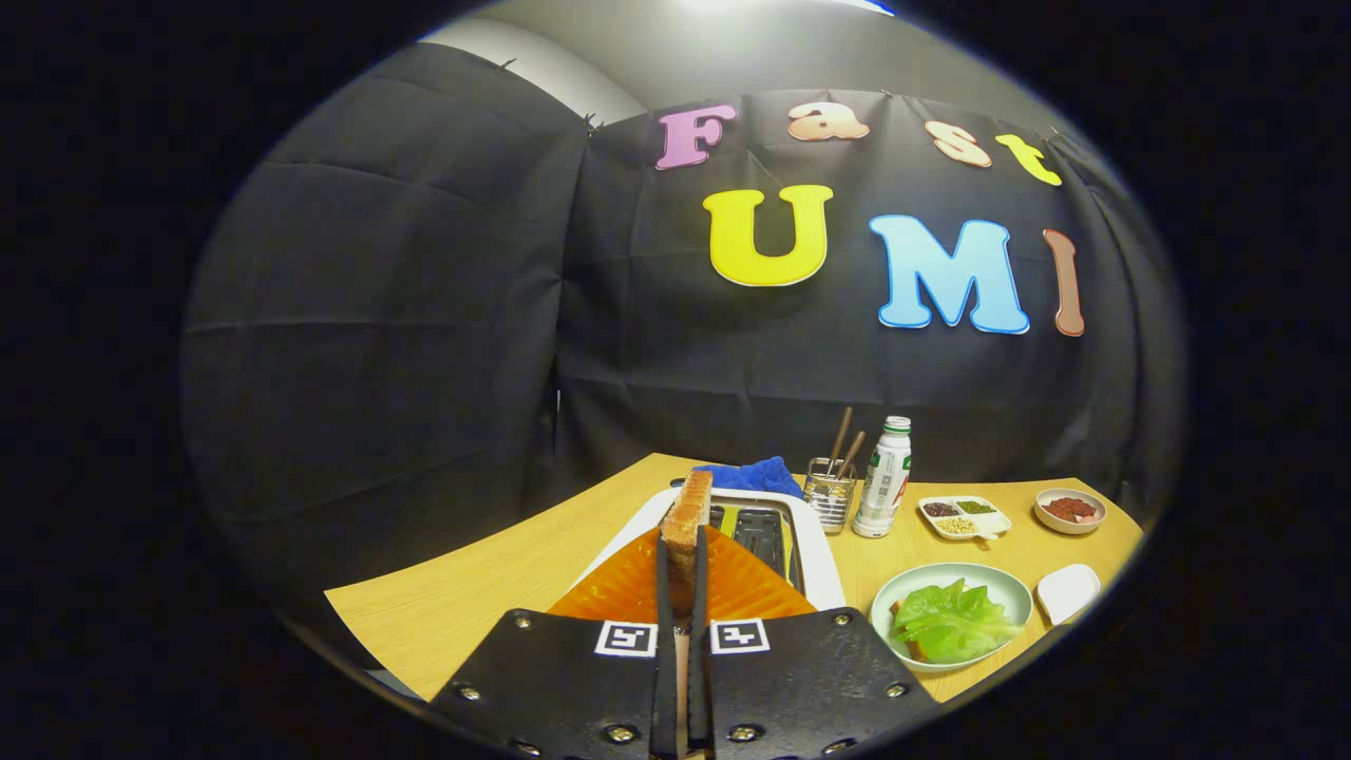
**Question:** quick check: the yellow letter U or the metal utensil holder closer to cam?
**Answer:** The metal utensil holder.

